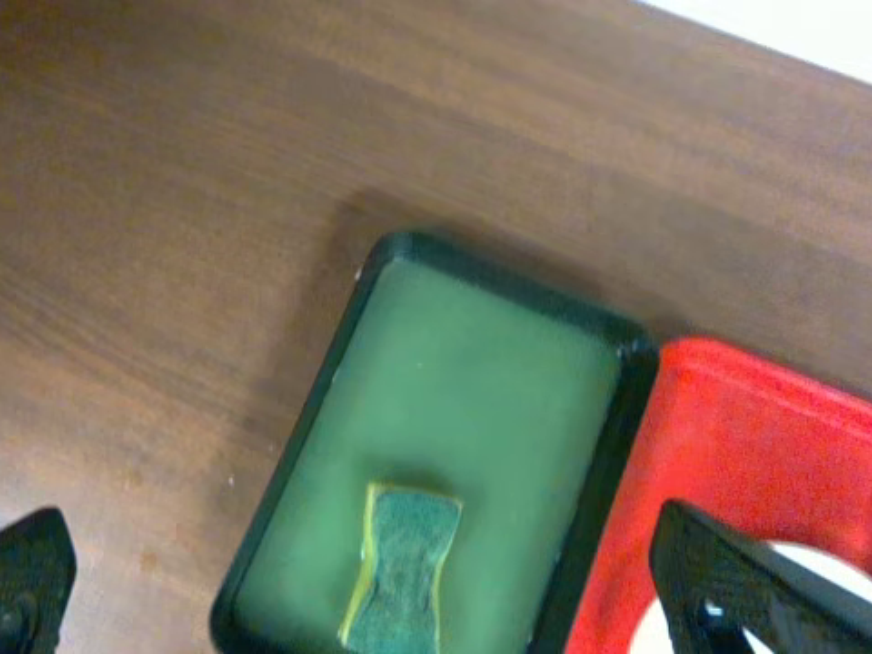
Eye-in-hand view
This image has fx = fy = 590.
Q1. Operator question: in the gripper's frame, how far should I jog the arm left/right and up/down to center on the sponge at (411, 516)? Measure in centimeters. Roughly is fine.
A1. The gripper should go 3 cm right and 18 cm down.

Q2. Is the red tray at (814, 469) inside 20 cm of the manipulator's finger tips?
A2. no

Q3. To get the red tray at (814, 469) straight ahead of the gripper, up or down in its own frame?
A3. You'd move down.

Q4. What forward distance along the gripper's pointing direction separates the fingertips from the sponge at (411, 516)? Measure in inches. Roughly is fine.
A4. 7 in in the pointing direction.

